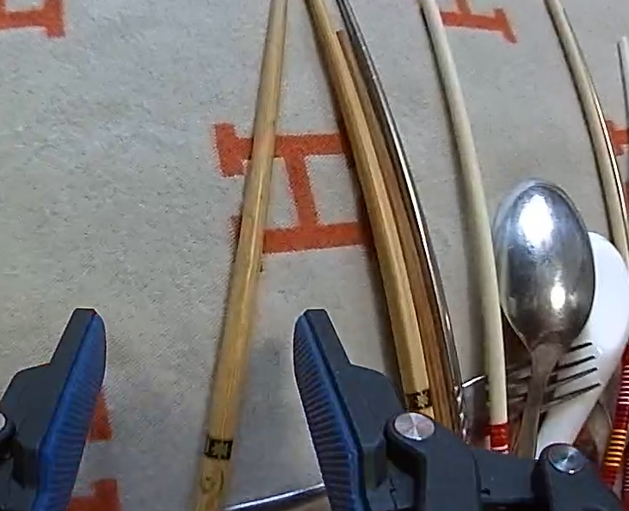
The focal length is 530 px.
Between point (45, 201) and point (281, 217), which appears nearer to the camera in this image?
point (45, 201)

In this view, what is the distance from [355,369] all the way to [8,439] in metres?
0.06

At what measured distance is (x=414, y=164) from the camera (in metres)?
0.17

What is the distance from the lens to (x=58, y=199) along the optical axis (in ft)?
0.44

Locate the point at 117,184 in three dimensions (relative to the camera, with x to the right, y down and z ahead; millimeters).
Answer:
(-55, -20, 140)

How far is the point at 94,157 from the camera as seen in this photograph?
13.9 centimetres

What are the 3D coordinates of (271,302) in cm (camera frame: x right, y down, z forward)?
(-1.2, 1.3, 15.0)

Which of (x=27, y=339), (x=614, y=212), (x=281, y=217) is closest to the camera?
(x=27, y=339)

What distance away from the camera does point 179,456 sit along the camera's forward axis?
136 mm

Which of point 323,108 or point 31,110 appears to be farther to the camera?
point 323,108

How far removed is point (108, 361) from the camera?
5.24 inches

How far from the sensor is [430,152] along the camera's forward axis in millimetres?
174

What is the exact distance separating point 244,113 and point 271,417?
3.53 inches

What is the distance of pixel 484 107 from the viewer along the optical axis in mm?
184

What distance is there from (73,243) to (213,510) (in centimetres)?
8.5

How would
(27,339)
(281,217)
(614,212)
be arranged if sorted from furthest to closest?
(614,212)
(281,217)
(27,339)

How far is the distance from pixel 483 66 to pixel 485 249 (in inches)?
2.83

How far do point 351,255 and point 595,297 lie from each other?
91 mm

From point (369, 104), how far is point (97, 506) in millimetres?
147

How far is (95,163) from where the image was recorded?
0.14 metres

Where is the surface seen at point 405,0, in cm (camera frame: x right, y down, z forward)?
(3.8, -9.4, 18.2)

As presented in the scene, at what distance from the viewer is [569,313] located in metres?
0.16

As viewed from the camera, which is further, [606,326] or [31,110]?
[606,326]
